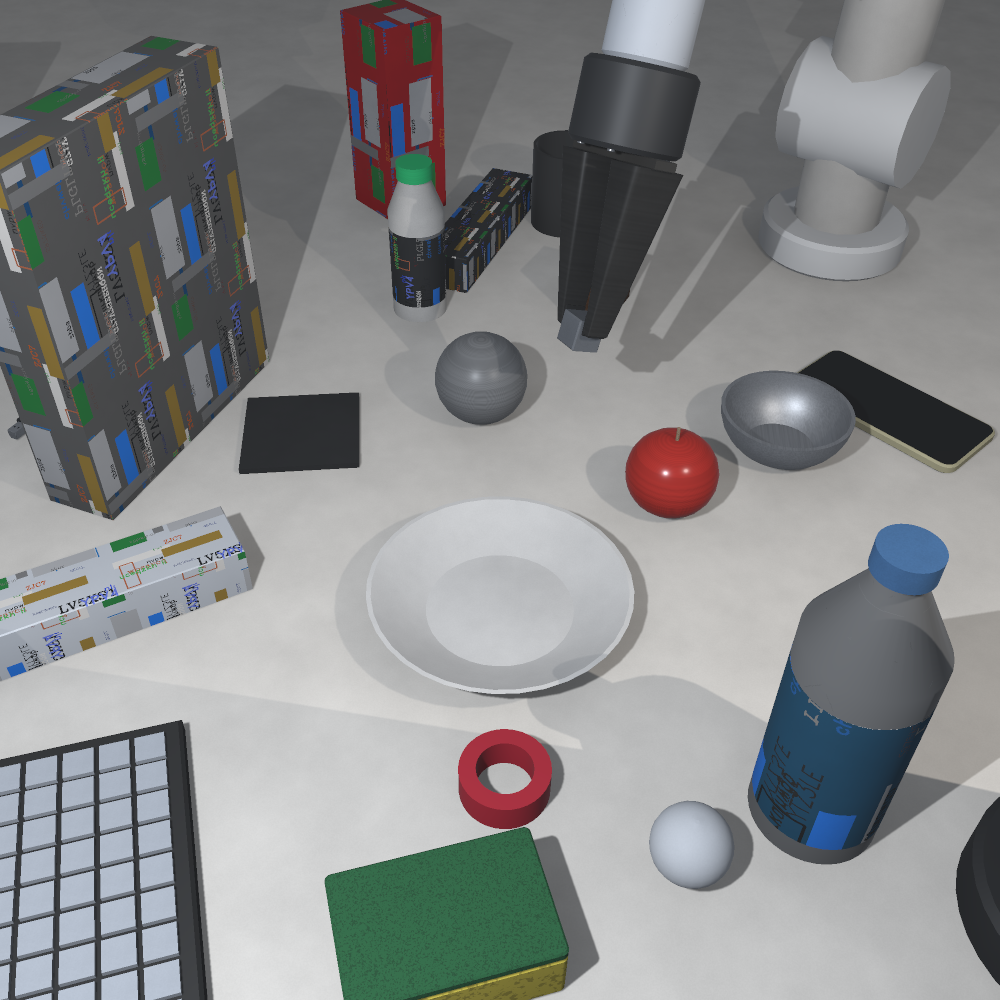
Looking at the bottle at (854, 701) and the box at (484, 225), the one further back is the box.
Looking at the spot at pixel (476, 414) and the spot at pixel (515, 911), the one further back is the spot at pixel (476, 414).
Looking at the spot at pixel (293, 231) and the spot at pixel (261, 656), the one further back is the spot at pixel (293, 231).
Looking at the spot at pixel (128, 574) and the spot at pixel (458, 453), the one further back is the spot at pixel (458, 453).
